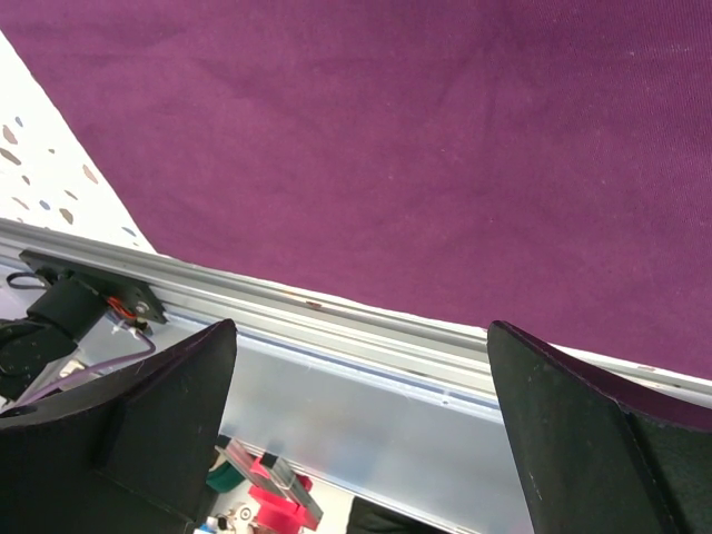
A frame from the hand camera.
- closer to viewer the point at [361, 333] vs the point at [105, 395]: the point at [105, 395]
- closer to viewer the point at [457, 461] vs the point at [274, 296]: the point at [274, 296]
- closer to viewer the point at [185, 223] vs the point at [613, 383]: the point at [613, 383]
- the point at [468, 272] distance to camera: 264 mm
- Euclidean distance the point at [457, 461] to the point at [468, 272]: 324 mm
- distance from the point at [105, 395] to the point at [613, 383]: 100 mm
